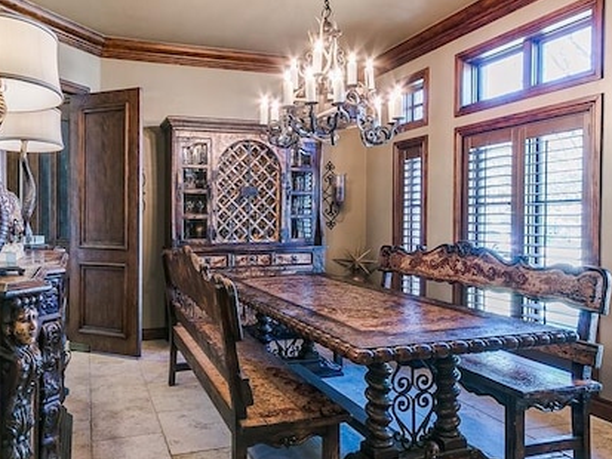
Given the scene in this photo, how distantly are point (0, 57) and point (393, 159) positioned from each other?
4.26 m

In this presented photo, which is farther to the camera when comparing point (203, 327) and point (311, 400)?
point (203, 327)

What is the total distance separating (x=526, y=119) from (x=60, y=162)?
409 centimetres

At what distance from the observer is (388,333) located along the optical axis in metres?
2.18

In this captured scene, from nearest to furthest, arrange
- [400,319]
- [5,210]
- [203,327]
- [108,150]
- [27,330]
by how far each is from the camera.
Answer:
[27,330] → [5,210] → [400,319] → [203,327] → [108,150]

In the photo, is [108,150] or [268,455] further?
[108,150]

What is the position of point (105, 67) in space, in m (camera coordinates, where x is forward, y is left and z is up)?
(5.04, 1.95, 1.57)

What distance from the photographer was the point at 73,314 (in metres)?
4.67

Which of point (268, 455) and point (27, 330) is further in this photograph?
point (268, 455)

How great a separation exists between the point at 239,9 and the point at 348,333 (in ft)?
10.4

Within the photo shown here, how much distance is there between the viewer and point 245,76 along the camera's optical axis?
5.55 metres

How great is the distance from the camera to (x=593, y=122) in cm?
340

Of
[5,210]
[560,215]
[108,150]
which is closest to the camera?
[5,210]

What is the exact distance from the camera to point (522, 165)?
3.96 m

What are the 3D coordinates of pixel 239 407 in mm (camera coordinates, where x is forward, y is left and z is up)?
(2032, 265, -706)

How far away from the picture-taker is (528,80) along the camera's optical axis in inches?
156

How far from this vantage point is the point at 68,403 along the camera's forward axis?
337cm

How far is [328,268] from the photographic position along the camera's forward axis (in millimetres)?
5885

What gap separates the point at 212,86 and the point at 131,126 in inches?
48.9

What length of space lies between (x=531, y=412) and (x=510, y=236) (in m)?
1.32

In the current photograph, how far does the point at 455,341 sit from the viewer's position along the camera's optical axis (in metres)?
2.10

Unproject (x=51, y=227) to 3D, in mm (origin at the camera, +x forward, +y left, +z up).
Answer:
(4902, 2450, 19)

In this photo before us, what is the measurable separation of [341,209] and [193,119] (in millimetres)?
1969
